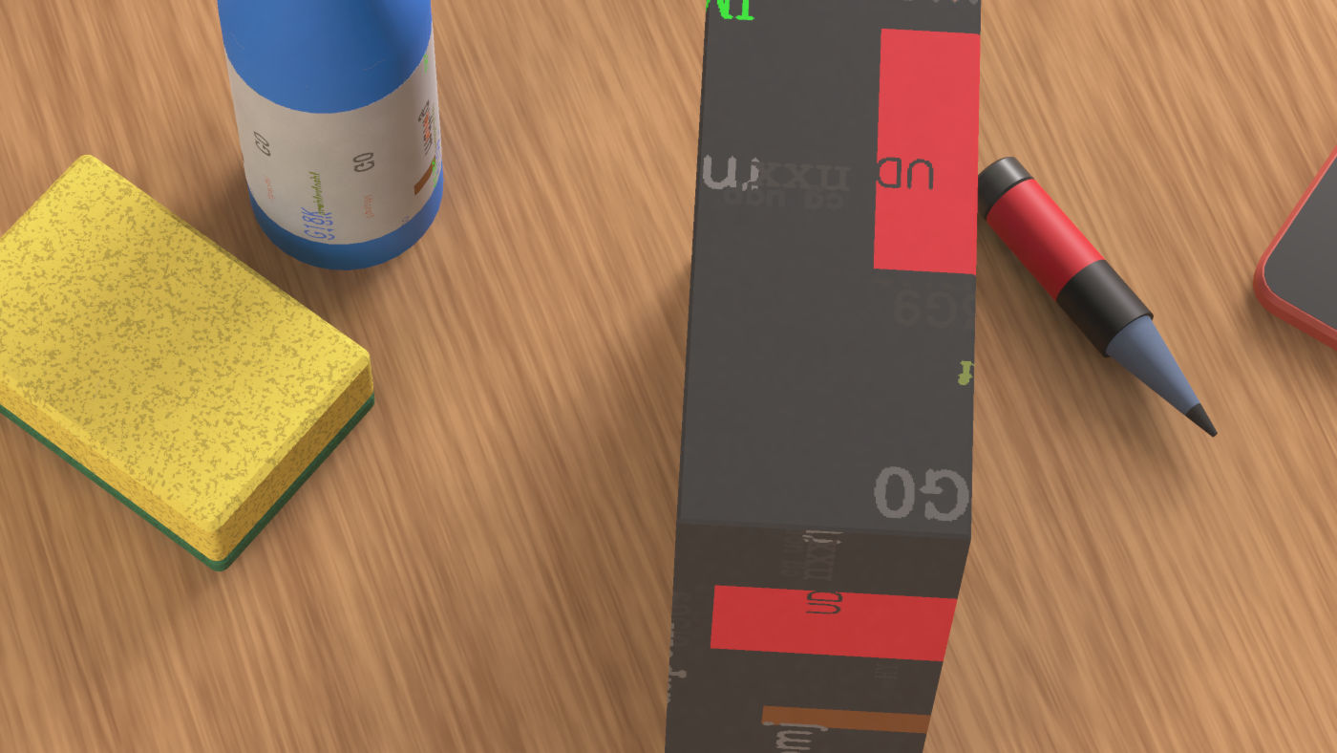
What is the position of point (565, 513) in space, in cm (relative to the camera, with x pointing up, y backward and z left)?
(-3.6, -97.2, 2.7)

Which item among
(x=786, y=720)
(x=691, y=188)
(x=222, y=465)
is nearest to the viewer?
(x=786, y=720)

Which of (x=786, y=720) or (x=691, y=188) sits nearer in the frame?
(x=786, y=720)

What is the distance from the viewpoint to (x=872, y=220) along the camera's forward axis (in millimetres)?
792

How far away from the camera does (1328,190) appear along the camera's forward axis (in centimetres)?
101.0

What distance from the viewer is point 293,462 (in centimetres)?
95.7

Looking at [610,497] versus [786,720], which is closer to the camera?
[786,720]

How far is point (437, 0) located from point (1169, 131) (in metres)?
0.208

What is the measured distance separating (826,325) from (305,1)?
18.9 centimetres

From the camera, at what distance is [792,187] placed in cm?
79.5

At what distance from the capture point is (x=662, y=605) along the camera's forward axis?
37.83 inches

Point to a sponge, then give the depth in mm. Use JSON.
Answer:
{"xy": [167, 363], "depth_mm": 958}

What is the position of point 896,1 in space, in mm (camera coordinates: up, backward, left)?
(83, -817, -50)

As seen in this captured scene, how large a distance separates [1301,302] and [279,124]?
27.9 centimetres

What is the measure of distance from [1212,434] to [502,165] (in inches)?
8.17

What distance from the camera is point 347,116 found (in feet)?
3.052

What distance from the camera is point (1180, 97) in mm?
1032

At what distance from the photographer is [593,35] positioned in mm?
1038
